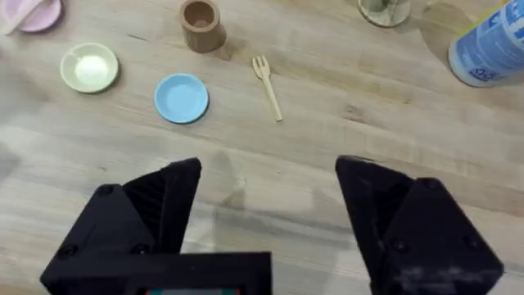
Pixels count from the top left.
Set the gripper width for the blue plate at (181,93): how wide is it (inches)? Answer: 3.1
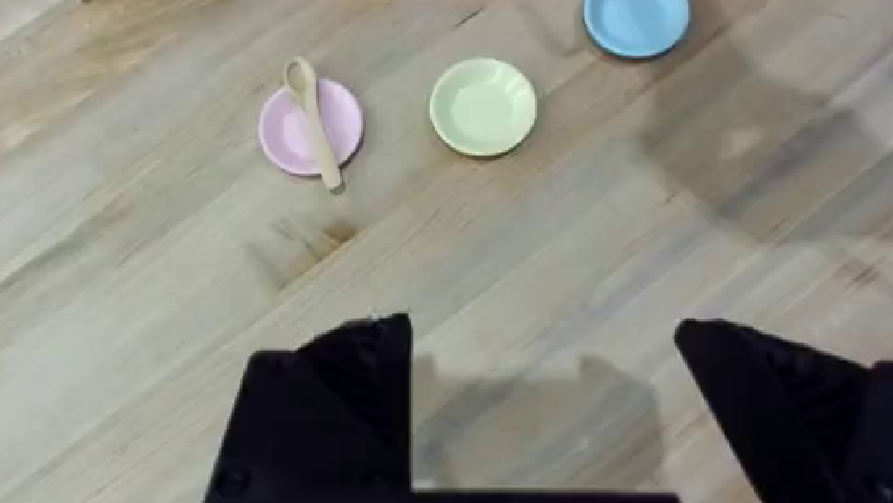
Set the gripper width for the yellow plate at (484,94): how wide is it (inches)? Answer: 3.1
